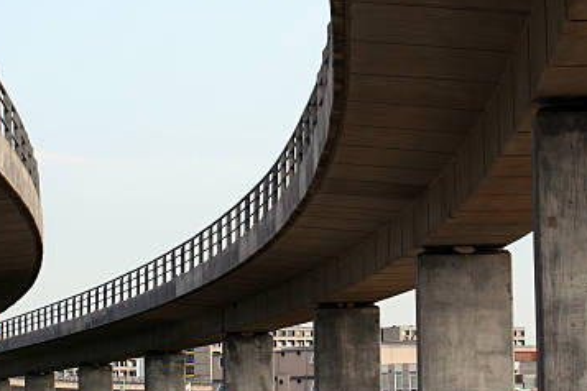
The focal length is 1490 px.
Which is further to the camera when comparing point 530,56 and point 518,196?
point 518,196

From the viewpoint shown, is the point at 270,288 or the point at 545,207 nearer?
the point at 545,207

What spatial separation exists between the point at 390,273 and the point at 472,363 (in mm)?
5395

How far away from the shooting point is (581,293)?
16.5 m

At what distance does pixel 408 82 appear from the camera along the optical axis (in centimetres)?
1861

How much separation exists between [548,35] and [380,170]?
10237mm

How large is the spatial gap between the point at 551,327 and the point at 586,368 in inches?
22.5

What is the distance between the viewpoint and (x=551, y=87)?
15988mm

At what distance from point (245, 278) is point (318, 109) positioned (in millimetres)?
19027

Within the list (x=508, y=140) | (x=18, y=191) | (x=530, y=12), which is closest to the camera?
(x=530, y=12)

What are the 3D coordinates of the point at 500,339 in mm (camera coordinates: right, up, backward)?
(4011, -2786, -29024)

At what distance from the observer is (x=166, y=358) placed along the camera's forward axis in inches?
2883

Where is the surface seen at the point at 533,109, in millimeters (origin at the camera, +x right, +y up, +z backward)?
(2716, 978, -16927)

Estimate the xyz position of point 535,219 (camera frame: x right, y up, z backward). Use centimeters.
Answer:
(273, -27, -1692)

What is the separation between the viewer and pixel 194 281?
46.3 metres

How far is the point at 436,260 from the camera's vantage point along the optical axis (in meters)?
29.1

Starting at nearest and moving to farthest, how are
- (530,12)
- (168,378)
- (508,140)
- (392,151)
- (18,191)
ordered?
1. (530,12)
2. (508,140)
3. (392,151)
4. (18,191)
5. (168,378)

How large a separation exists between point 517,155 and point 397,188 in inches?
269

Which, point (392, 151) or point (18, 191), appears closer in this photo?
point (392, 151)

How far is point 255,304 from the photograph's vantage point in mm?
48708

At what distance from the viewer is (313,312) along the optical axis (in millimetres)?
44983

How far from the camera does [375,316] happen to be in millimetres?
43886

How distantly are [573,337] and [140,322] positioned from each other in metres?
45.2
